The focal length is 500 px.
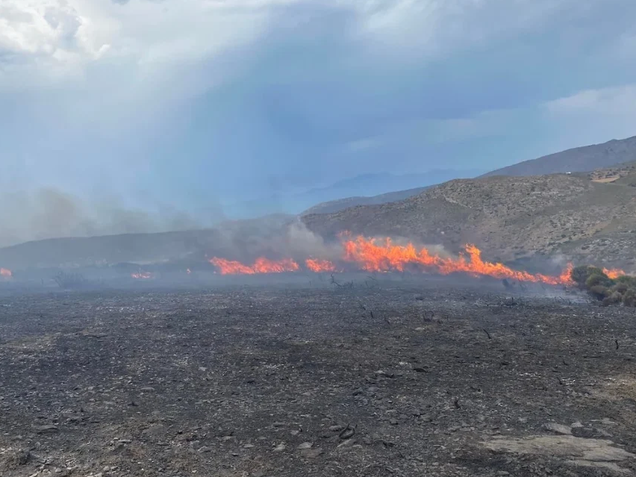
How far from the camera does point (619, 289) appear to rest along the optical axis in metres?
32.4

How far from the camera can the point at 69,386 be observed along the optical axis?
16085mm

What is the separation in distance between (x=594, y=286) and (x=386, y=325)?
18830mm

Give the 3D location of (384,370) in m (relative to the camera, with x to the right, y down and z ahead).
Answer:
(2.25, 4.44, 16.77)

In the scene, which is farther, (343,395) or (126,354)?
(126,354)

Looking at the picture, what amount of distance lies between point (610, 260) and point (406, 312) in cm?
3193

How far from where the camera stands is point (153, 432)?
12074 millimetres

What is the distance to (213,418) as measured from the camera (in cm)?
1298

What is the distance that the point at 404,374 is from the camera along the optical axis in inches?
642

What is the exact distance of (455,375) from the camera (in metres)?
16.1

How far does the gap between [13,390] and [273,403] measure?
845 cm

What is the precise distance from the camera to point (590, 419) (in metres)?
12.2

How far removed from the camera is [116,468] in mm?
10264

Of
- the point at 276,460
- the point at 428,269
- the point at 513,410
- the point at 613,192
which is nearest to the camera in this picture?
the point at 276,460

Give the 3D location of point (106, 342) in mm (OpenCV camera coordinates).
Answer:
(-9438, 4640, 22535)

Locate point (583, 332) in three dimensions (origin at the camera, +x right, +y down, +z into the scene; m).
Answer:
(11.49, 4.08, 21.46)

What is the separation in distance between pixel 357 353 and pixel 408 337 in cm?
359

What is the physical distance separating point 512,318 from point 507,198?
54629mm

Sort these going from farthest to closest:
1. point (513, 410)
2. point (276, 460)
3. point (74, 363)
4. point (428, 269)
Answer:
point (428, 269)
point (74, 363)
point (513, 410)
point (276, 460)

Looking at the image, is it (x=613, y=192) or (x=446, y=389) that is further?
(x=613, y=192)

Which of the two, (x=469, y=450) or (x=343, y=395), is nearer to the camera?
(x=469, y=450)

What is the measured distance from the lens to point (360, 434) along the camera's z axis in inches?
459

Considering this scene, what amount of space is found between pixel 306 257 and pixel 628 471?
188 ft
